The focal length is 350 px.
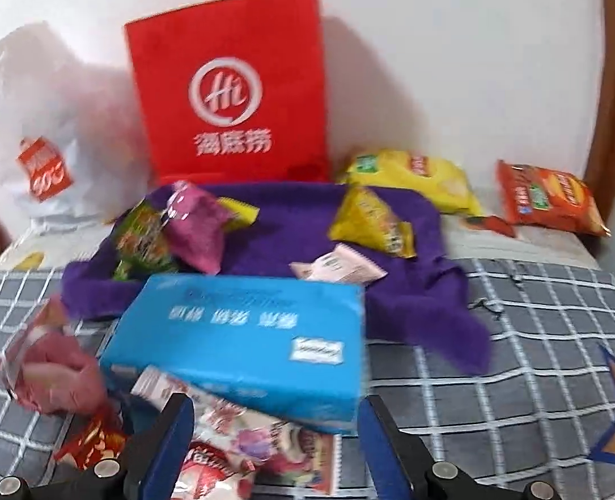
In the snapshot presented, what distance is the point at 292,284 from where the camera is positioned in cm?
22.1

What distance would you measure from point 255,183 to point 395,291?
8.77 inches

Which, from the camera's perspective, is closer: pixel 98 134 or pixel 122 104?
pixel 98 134

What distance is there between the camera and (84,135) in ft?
1.201

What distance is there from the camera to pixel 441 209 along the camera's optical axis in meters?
0.424

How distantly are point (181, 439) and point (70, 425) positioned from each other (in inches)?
7.28

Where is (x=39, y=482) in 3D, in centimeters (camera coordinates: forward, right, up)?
(14.2, -17.9, -14.7)

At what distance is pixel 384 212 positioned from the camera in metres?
0.336

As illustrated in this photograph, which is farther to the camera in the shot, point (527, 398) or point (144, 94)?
point (144, 94)

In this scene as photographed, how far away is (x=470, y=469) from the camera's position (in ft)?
0.545

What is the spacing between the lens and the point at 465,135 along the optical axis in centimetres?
47.9

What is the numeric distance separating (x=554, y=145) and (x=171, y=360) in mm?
611

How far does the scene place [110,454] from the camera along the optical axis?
0.151 meters

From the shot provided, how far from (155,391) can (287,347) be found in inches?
2.85

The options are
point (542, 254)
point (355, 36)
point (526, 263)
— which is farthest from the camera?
point (355, 36)

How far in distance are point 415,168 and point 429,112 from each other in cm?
10.5

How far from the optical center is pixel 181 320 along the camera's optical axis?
0.197 meters

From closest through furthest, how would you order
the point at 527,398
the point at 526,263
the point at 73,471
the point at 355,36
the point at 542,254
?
the point at 73,471 → the point at 527,398 → the point at 526,263 → the point at 542,254 → the point at 355,36

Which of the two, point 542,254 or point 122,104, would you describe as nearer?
point 542,254

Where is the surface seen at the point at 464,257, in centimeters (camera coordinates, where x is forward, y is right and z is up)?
(34.3, 16.5, -0.2)

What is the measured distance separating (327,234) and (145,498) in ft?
1.109

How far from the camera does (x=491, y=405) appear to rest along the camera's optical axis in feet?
0.661

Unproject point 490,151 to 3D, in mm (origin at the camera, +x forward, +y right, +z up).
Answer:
(485, 287, 166)
